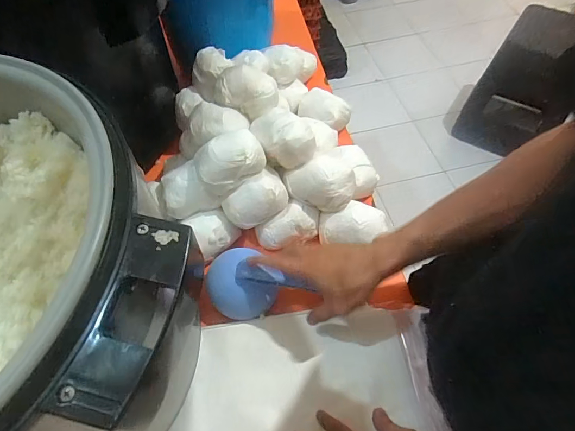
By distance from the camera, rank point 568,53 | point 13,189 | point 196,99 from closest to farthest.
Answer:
point 13,189
point 196,99
point 568,53

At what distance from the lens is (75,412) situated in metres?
0.20

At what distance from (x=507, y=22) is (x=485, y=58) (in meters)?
0.34

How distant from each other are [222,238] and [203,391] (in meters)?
0.20

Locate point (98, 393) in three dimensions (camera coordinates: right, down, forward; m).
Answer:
(-0.099, 0.092, 0.204)

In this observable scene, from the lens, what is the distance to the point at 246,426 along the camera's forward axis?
47.3 centimetres

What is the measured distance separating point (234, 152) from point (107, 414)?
363 millimetres

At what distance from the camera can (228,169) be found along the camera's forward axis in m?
0.52

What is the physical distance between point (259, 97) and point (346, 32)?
193.0cm

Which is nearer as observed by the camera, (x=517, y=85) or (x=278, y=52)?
(x=278, y=52)

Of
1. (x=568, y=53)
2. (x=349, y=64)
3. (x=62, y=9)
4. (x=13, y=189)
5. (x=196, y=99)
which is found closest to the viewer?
(x=13, y=189)

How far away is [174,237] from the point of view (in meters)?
0.25

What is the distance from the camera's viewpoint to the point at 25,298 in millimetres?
373

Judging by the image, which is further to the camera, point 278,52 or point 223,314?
point 278,52

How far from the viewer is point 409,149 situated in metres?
1.80

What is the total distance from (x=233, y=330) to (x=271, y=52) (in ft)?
1.54

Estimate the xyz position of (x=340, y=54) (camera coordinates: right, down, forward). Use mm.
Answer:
(273, -849, 2078)

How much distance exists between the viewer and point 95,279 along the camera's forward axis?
0.774ft

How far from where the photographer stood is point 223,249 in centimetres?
56.7

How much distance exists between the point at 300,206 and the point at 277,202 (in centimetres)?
4.2

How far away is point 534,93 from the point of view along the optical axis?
1863 mm

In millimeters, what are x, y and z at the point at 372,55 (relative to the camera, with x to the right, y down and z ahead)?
(460, -890, 2197)

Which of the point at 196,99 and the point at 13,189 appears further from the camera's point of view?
the point at 196,99
